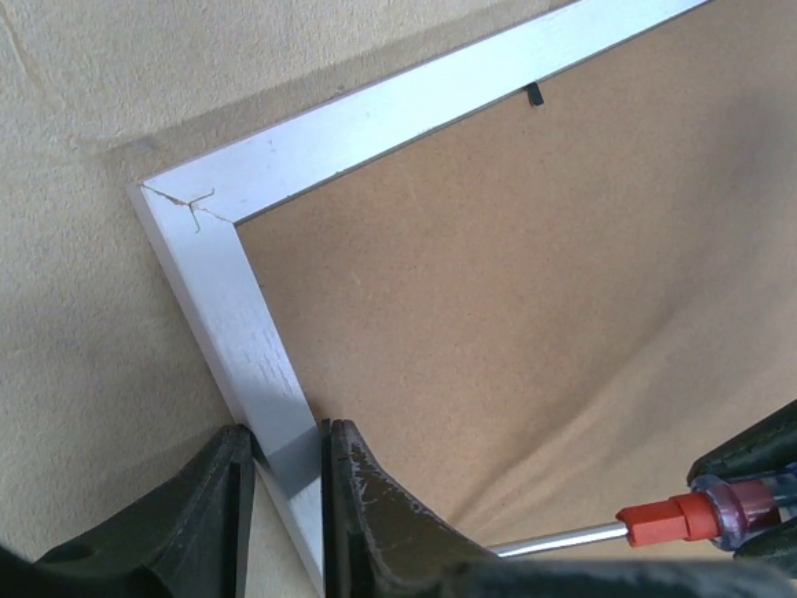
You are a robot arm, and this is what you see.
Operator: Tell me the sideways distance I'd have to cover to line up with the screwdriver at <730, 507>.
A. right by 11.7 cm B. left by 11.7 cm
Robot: A. right by 11.7 cm
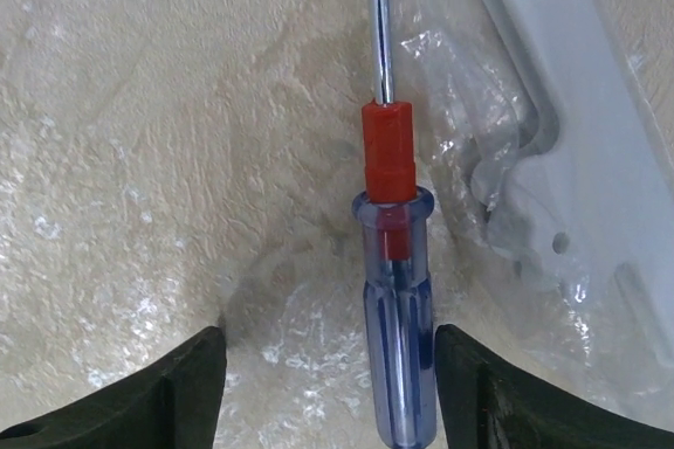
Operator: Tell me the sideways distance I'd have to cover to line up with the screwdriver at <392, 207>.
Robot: right by 1.6 cm
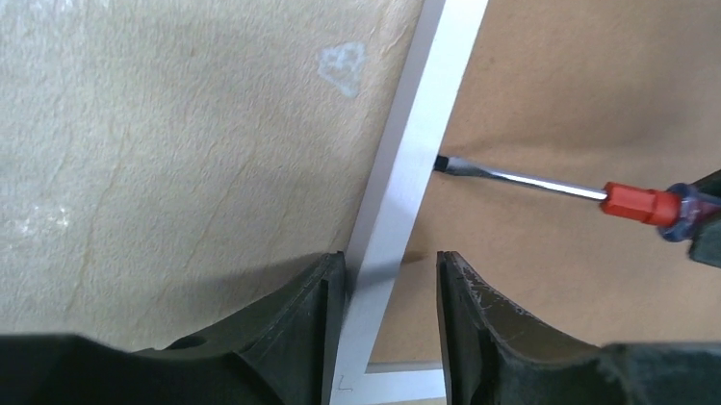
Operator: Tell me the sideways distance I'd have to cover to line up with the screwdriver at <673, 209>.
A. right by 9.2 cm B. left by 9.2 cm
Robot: A. right by 9.2 cm
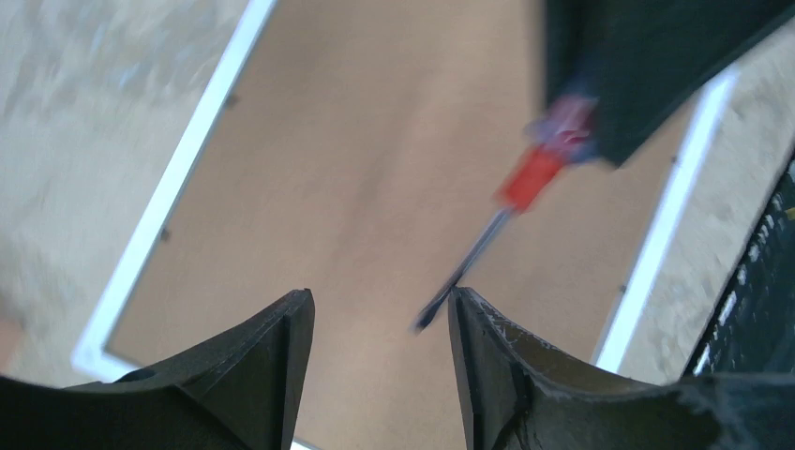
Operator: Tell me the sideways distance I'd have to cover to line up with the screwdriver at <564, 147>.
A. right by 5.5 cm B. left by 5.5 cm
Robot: A. right by 5.5 cm
